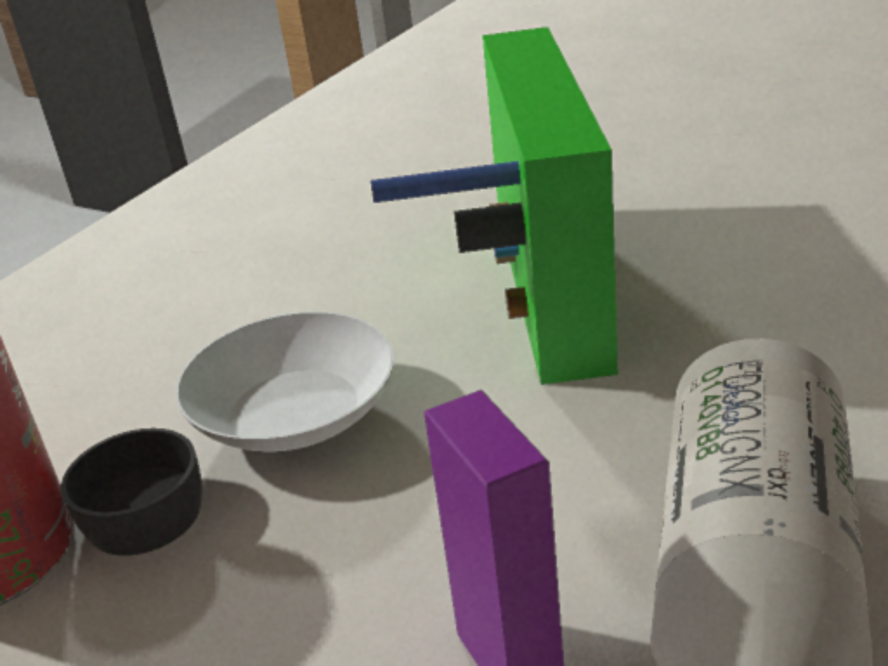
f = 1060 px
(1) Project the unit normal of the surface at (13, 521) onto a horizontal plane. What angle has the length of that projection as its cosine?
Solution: Roughly 0°.
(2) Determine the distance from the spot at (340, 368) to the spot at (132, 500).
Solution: Roughly 0.123 m.
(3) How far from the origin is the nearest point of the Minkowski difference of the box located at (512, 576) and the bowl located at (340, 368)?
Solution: Roughly 0.112 m.
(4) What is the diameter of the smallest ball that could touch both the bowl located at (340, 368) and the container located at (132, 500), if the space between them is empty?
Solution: Roughly 0.006 m.
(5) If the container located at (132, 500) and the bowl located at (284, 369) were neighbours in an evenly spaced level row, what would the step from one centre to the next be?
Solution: Roughly 0.087 m.
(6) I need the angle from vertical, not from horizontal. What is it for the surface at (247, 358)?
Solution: Roughly 45°.
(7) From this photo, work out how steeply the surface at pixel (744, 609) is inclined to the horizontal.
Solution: Roughly 31°.
